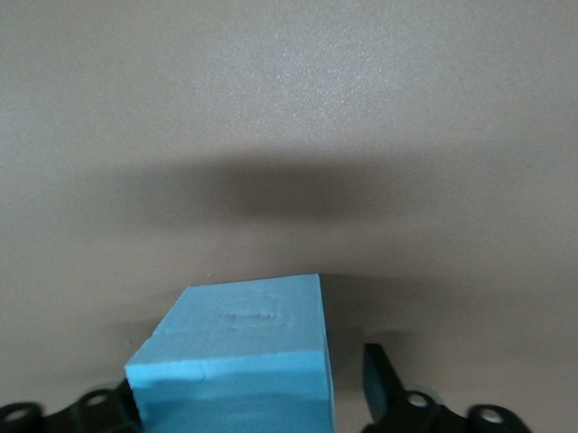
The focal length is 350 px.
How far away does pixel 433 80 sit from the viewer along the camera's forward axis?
13.1 cm

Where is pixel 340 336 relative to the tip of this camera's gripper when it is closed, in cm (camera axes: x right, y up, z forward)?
(3.4, 0.7, 0.2)

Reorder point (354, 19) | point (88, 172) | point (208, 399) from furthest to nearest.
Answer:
point (88, 172) > point (354, 19) > point (208, 399)

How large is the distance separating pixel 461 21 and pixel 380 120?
0.04 meters

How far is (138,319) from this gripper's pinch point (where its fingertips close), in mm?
65

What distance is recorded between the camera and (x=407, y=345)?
16.6 centimetres

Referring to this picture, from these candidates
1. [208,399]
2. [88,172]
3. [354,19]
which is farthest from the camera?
[88,172]

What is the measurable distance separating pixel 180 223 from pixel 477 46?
0.447ft

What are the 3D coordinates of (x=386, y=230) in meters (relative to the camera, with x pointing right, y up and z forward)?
(0.040, -0.004, 0.150)

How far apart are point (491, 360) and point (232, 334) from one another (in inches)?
5.04

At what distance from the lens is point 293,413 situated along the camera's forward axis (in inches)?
4.14

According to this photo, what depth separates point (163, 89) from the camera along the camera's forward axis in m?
0.14

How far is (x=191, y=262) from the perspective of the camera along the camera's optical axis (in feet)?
0.52

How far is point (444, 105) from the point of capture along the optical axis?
0.13 meters

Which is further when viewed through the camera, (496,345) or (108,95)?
(496,345)

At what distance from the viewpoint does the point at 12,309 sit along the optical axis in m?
0.17

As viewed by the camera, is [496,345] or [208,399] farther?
[496,345]

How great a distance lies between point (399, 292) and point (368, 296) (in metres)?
0.01

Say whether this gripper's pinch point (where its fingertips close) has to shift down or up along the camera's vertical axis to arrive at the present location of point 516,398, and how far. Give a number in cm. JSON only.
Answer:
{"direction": "down", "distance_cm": 2.5}

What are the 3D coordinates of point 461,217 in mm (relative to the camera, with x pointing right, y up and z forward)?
(71, 1, 146)

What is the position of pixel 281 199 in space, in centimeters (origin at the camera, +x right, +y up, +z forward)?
(-0.4, 0.9, 14.9)

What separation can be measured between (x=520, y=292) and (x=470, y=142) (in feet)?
0.24

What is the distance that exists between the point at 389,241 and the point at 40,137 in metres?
0.15

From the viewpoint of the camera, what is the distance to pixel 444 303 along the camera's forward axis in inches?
6.23

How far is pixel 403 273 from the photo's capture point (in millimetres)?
155

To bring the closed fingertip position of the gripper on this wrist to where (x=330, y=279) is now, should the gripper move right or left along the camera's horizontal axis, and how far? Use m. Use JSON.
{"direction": "right", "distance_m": 0.028}

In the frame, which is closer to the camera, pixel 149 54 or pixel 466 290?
pixel 149 54
